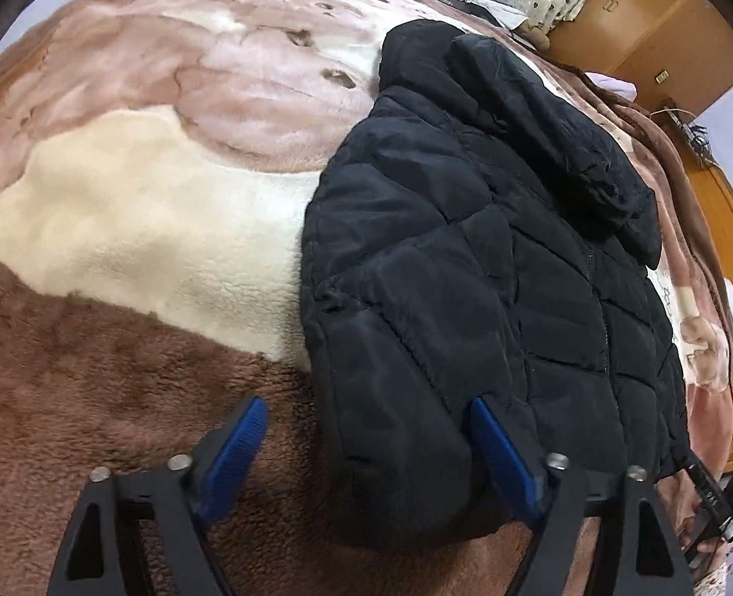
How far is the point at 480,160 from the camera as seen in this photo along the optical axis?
0.210 metres

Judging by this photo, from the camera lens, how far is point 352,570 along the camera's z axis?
0.108 m

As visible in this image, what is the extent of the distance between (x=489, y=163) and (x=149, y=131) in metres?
0.257

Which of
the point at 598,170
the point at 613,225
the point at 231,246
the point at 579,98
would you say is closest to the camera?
the point at 231,246

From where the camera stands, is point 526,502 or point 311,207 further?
point 311,207

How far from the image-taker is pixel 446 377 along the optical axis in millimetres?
112

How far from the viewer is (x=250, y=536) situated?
0.101m

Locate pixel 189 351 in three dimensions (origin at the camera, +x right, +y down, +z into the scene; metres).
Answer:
(-0.084, 0.024, 0.129)

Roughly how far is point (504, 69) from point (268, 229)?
282 millimetres

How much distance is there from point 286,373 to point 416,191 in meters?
0.118

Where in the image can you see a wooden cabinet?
(674,29)

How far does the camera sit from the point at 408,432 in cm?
9.8

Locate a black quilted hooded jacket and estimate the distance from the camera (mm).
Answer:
(473, 263), 148 mm

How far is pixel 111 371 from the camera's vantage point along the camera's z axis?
0.109 meters

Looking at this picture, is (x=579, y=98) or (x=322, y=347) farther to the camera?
(x=579, y=98)

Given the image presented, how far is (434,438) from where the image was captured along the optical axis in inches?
3.88

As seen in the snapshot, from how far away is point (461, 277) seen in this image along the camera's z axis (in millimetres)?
135

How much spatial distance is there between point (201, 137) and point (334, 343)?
173mm

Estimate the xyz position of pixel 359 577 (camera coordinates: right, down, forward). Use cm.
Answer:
(-0.4, 13.8, 10.7)
